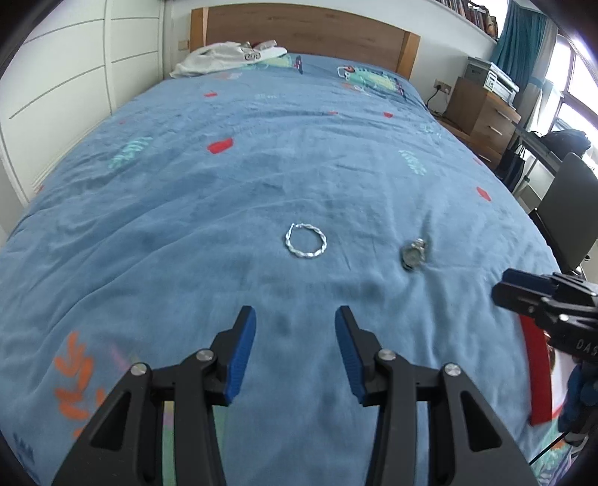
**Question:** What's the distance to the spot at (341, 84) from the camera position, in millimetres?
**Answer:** 788 mm

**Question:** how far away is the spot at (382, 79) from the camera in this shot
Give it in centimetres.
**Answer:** 90.8 cm

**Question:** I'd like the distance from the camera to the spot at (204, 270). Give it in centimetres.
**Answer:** 18.5 cm

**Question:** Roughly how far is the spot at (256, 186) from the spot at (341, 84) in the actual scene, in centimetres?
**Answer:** 87.4 cm

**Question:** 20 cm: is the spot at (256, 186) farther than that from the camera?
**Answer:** yes

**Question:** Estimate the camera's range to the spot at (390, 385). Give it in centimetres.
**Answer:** 6.1 cm

